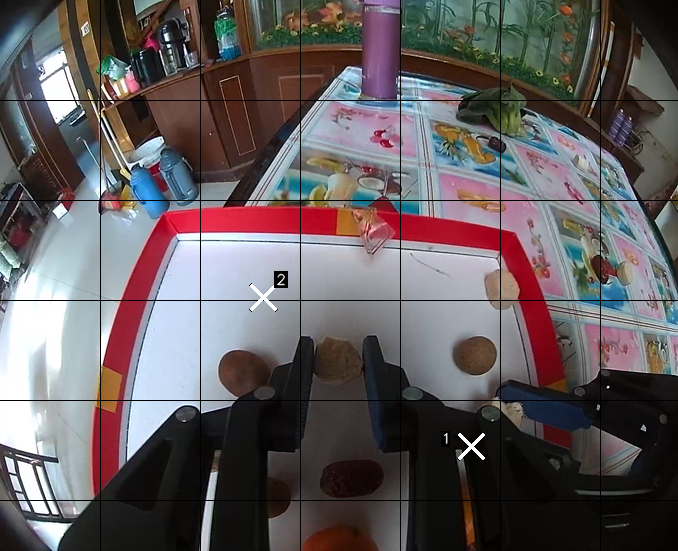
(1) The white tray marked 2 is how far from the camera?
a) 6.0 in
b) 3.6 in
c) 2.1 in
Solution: a
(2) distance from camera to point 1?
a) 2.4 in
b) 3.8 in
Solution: a
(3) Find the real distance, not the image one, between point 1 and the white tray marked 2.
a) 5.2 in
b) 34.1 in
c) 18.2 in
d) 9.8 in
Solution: a
